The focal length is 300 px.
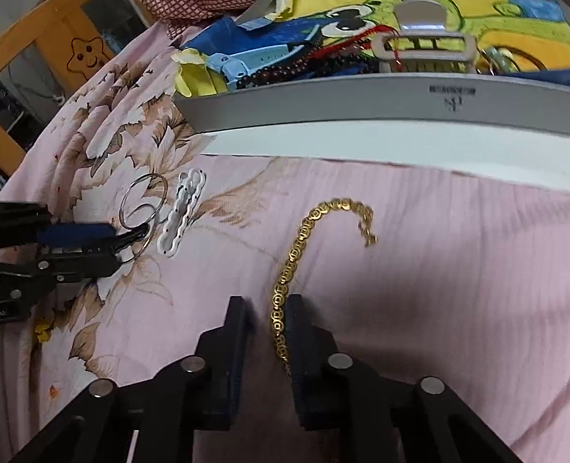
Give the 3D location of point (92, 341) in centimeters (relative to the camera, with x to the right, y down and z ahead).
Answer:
(-10.5, 6.2, 13.5)

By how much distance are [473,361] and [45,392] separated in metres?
0.22

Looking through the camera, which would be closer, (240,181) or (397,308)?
(397,308)

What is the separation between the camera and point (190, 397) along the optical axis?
66mm

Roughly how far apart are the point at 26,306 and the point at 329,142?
195 mm

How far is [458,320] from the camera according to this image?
90mm

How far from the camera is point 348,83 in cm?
13.6

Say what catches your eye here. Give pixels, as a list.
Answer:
- gold chain (298, 250)

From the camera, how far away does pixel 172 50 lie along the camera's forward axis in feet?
1.17

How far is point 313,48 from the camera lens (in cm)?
18.6

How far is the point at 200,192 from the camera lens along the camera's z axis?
6.74 inches

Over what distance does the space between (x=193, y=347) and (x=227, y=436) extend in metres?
0.04

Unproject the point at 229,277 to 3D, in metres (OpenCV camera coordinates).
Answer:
(-0.024, 0.020, 0.132)

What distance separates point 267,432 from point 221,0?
1.564 ft

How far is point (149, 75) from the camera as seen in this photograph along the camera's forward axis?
1.042 ft

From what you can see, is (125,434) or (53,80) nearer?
(125,434)

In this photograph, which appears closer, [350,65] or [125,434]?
[125,434]

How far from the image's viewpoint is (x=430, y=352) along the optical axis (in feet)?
0.29
